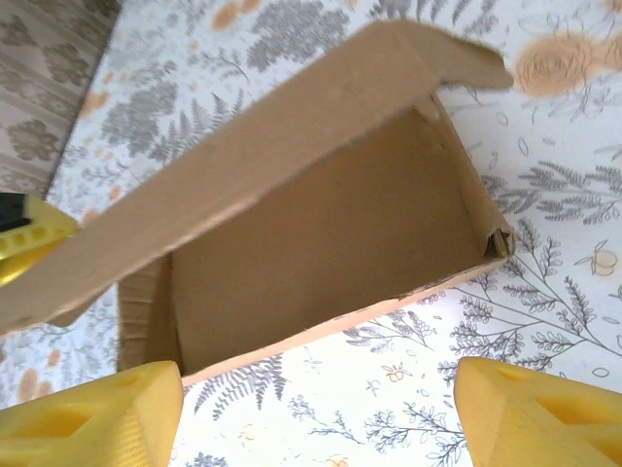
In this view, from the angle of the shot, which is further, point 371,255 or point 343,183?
point 343,183

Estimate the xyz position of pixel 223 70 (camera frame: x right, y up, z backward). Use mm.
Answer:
(-101, 181, -421)

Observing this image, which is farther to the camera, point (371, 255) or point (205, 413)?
point (205, 413)

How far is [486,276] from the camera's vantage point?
225 mm

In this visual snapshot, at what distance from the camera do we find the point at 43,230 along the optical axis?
0.876 feet

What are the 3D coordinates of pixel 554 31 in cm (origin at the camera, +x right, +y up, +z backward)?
(15.7, 13.1, -24.5)

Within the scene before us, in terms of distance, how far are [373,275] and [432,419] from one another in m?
0.09

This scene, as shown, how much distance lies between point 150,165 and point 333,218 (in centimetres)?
27.0

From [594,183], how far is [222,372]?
0.898ft

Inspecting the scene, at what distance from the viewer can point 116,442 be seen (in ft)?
0.21

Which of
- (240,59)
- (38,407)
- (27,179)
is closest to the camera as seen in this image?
(38,407)

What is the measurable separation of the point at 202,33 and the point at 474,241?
418 mm

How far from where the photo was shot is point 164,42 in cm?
50.8

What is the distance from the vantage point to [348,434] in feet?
0.79

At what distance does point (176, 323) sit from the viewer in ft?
1.12

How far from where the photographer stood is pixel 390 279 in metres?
0.25

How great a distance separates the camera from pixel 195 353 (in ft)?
1.05

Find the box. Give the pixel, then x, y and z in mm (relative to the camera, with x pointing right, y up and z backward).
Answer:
(320, 242), at (5, -7, -283)
